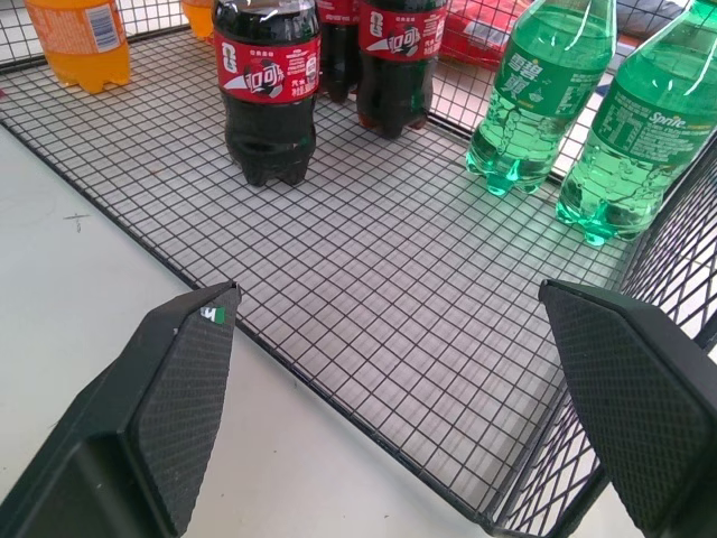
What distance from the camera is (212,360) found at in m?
0.08

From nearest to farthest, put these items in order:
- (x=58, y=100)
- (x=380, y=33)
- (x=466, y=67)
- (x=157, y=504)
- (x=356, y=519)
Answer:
1. (x=157, y=504)
2. (x=356, y=519)
3. (x=380, y=33)
4. (x=58, y=100)
5. (x=466, y=67)

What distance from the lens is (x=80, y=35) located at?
32.8 centimetres

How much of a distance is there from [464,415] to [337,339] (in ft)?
0.24

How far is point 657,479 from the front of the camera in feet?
0.21

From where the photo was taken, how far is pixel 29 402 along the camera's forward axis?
0.20 meters

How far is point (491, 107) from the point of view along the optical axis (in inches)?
11.70

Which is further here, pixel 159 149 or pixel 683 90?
pixel 159 149

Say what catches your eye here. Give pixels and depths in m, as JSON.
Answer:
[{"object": "rack", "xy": [370, 304], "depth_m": 0.255}]

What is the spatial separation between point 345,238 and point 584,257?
0.540 feet

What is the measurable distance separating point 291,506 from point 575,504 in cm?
11.5

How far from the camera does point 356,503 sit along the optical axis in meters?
0.18

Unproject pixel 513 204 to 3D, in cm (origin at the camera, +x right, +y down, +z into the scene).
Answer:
(12.1, -4.9, 33.4)

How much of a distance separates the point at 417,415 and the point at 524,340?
0.08 meters

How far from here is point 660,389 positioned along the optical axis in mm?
63

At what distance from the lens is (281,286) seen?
255mm

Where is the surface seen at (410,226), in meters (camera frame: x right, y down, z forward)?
(0.039, -0.029, 0.305)

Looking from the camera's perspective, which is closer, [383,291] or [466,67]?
[383,291]
